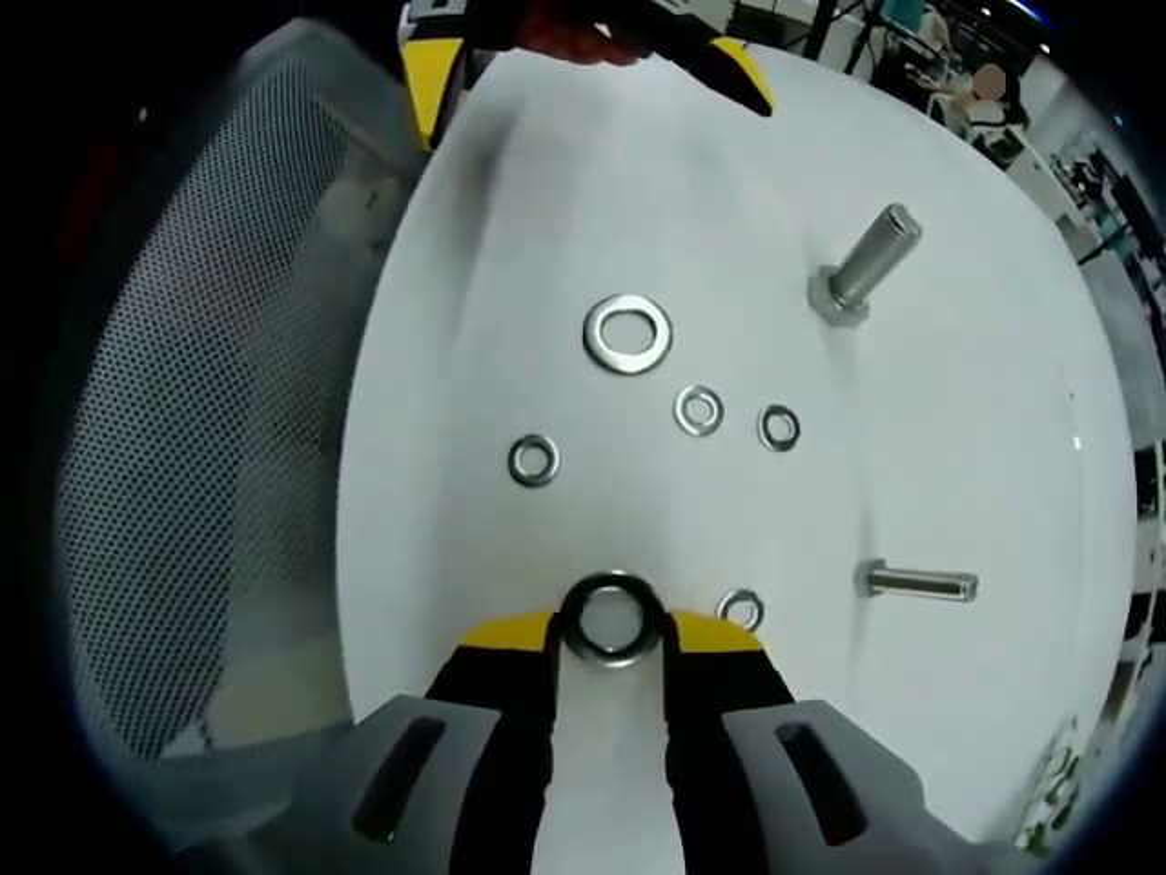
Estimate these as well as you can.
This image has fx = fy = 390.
What width must the gripper clear to close on the small washer at (536,442)?
approx. 1.9 centimeters
